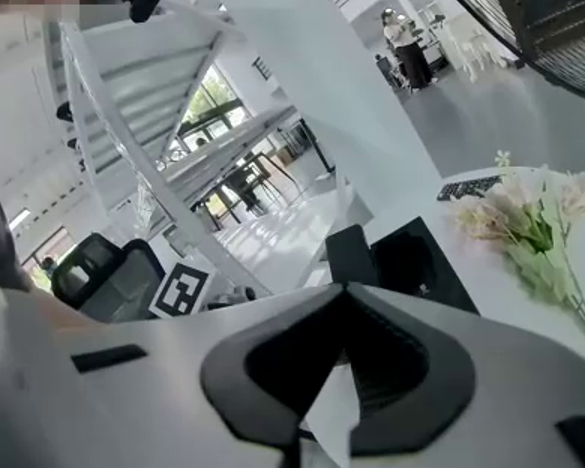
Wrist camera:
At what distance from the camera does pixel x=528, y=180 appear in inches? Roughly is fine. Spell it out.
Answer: six inches
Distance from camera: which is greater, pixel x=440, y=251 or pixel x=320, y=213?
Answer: pixel x=320, y=213
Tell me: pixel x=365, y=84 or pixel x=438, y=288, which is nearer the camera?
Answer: pixel x=438, y=288
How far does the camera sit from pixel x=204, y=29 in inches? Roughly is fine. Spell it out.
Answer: twenty-five inches
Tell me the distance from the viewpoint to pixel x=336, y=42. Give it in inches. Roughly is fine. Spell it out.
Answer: eighteen inches
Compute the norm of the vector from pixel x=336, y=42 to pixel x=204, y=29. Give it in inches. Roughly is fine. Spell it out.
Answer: twenty-one inches
